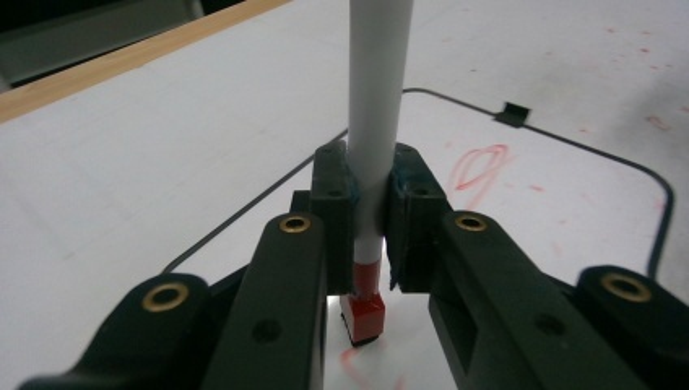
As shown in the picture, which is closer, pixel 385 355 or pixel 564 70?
pixel 385 355

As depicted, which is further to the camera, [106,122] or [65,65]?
[65,65]

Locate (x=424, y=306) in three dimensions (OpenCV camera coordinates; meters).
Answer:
(0.031, 0.043, 0.136)

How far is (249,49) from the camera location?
0.31 m

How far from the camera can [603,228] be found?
0.516 ft

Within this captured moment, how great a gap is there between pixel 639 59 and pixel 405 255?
12.17 inches

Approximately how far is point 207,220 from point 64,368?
7.7cm

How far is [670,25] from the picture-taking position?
0.31 meters

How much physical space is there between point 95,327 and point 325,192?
12.3 centimetres

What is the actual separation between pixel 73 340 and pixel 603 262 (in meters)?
0.21

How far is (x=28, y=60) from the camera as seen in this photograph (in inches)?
47.56

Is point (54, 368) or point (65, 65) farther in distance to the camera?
point (65, 65)

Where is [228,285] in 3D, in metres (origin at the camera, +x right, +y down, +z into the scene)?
(-0.023, 0.018, 0.070)

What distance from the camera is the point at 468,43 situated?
0.30 meters

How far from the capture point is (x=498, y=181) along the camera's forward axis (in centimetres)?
18.0

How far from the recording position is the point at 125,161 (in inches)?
8.22

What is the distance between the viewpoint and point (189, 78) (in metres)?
0.27
